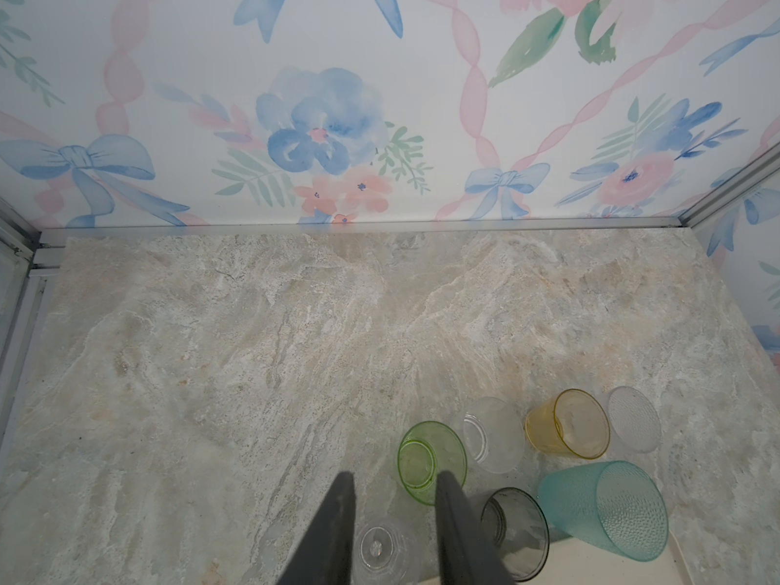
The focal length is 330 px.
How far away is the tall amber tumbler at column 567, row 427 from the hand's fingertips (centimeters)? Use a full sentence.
The Euclidean distance from the gripper fingertips to the tall amber tumbler at column 567, row 427 is 35.3 cm.
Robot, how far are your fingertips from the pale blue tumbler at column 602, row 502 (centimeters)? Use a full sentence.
From the fingertips, the distance to the pale blue tumbler at column 602, row 502 comes to 32.5 cm.
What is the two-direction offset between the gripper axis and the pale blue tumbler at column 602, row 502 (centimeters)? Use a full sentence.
To line the gripper up with the pale blue tumbler at column 602, row 502 in its own frame, it should move 19.6 cm right and 22.0 cm down.
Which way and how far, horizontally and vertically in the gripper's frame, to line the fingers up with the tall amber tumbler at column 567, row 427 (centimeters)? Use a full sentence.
The sideways and vertical offset from the gripper's axis to the tall amber tumbler at column 567, row 427 is 19.3 cm right and 20.7 cm down.
